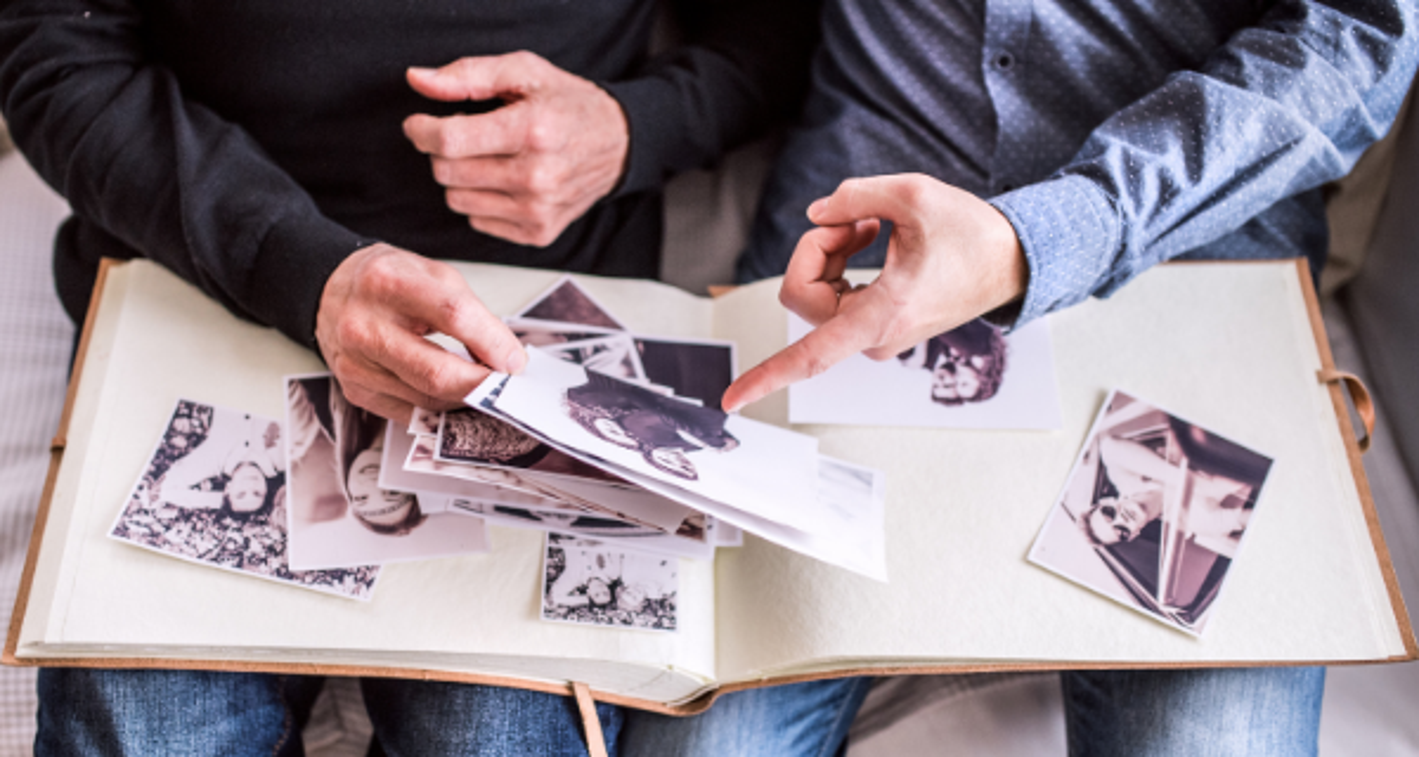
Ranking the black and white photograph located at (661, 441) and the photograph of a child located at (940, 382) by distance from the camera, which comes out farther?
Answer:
photograph of a child
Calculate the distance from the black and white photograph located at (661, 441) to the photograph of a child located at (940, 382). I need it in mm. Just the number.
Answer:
183
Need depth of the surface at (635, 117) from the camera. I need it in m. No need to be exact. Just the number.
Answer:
0.70
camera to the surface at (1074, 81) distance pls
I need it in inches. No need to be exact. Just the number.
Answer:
27
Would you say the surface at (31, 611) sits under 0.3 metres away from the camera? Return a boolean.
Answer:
false
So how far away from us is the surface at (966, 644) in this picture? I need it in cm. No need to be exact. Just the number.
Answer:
55
